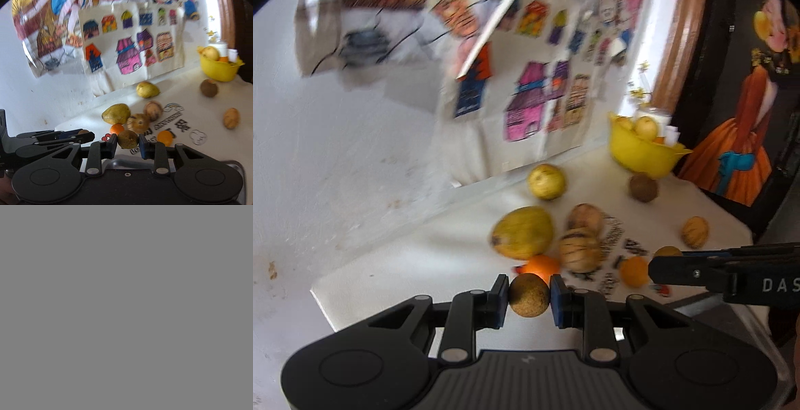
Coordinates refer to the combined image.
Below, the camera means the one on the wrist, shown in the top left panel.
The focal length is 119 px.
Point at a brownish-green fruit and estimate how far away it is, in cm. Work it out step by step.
Position in the image: (127, 139)
Endpoints: (127, 129), (127, 149)
Size in the image = 149 - 129 = 20 px
Actual size ~ 2.3 cm
Depth = focal length * actual size / size in the image = 119 * 2.3 / 20 = 13.7 cm
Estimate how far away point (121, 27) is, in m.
0.27
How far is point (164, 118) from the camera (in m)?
0.30
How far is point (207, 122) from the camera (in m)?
0.25
